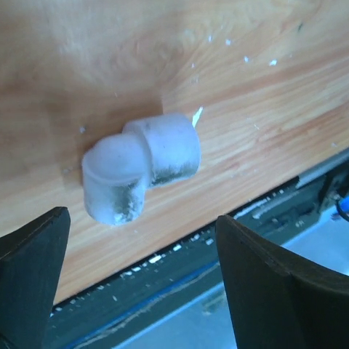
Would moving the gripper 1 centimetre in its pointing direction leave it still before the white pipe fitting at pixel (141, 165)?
yep
